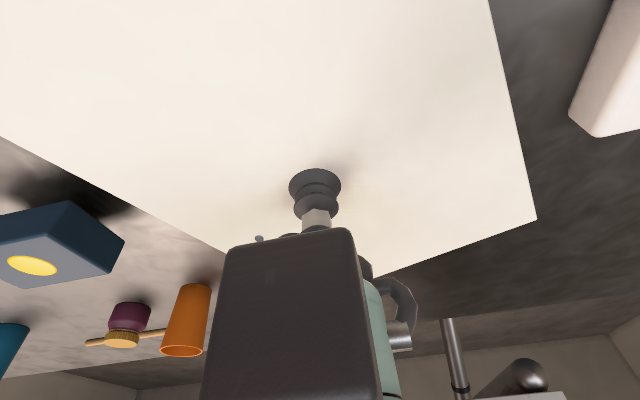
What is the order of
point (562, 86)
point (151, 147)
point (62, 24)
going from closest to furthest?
point (62, 24), point (151, 147), point (562, 86)

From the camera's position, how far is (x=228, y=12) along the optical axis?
81 mm

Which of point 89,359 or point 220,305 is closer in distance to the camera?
point 220,305

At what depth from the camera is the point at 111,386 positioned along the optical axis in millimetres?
4141

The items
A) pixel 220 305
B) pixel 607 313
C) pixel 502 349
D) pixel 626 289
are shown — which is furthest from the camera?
pixel 502 349

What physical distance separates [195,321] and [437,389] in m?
4.29

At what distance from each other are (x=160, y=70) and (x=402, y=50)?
0.08m

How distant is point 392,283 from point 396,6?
0.275ft

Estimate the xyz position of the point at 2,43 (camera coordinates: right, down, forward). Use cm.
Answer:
(-9.3, -4.6, 8.4)

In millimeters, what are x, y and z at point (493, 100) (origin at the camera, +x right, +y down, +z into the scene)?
(65, -37, 107)

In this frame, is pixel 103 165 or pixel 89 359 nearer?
pixel 103 165

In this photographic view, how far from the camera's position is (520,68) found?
26.8 centimetres

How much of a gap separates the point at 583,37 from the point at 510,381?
0.49 metres

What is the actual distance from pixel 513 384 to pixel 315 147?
0.56 meters

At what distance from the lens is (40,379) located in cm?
332.5

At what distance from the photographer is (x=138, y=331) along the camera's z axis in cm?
57.1

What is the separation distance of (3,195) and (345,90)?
46.7 centimetres

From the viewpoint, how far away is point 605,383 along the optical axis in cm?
339.4

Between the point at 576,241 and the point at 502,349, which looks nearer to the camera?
the point at 576,241

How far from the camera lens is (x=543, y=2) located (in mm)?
229

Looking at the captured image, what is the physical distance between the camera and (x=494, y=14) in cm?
23.4

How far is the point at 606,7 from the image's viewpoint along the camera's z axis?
9.23 inches

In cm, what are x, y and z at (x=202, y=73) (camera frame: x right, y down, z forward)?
(-3.8, -4.1, 9.3)
